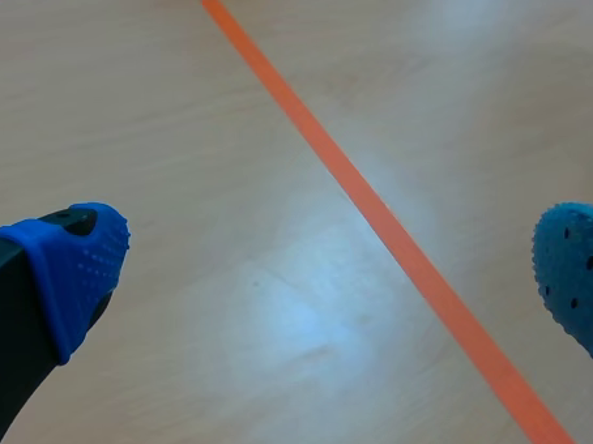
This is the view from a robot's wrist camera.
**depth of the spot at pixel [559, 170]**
15.3 inches

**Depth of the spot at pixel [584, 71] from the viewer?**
18.4 inches

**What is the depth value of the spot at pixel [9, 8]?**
19.4 inches

